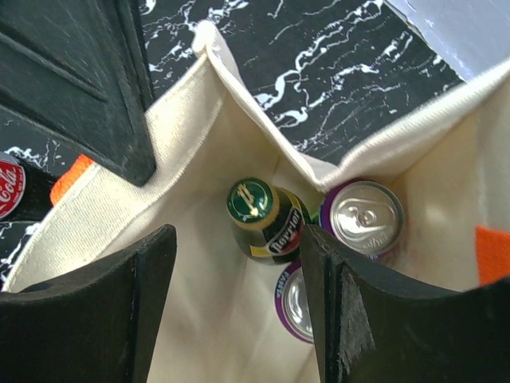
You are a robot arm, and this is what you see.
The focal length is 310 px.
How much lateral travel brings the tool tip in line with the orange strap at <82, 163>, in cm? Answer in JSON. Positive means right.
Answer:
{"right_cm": -6.4}
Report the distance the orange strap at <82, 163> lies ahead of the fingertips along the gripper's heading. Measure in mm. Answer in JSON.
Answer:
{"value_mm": 11}
